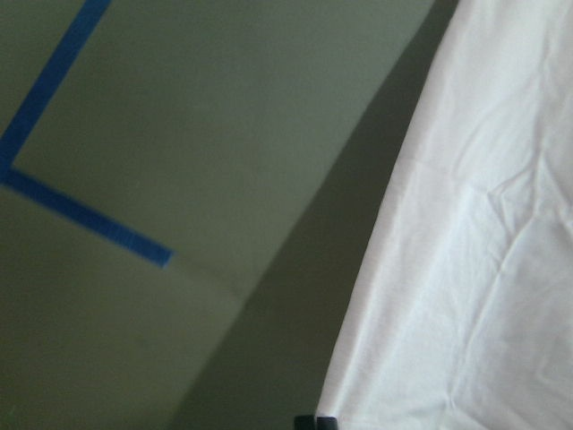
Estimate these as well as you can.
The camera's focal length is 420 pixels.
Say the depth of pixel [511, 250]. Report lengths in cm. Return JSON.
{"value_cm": 24}

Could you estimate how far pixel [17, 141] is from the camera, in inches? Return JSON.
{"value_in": 8}

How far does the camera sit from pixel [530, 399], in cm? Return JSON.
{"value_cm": 24}

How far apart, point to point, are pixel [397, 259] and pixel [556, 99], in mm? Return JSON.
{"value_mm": 132}

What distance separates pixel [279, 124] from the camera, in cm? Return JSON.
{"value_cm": 22}

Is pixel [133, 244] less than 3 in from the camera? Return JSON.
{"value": false}

